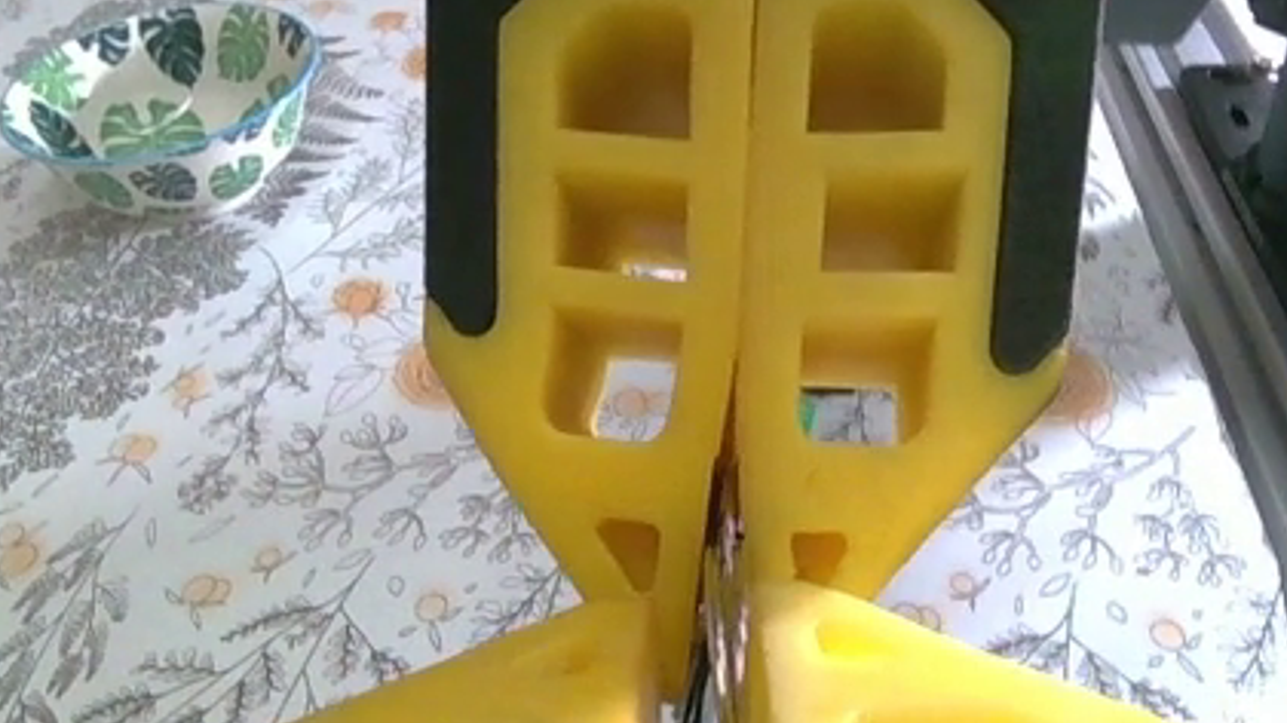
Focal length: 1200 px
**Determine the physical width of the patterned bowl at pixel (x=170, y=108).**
11.7 centimeters

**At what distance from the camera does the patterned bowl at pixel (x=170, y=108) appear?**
52.3 centimeters

